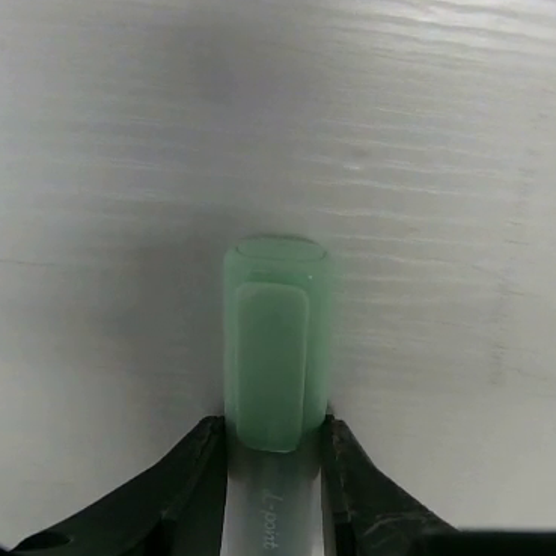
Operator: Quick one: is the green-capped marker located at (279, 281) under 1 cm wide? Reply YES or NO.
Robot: NO
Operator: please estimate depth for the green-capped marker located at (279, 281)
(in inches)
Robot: 4.7 in
